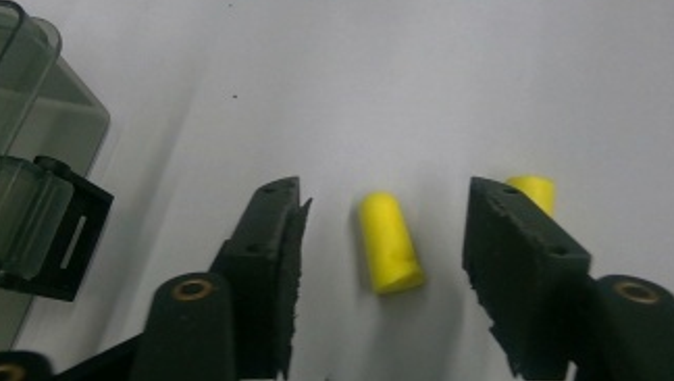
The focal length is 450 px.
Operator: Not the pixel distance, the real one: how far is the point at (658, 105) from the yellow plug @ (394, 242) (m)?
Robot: about 0.096 metres
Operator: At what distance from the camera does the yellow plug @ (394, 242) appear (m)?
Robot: about 0.108 metres
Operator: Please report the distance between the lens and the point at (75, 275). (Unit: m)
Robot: about 0.105 metres
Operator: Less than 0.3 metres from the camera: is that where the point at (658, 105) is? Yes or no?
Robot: yes
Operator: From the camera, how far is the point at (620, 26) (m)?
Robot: about 0.144 metres
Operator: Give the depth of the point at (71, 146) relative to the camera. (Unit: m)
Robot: about 0.111 metres
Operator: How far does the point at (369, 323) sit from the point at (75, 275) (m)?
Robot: about 0.070 metres
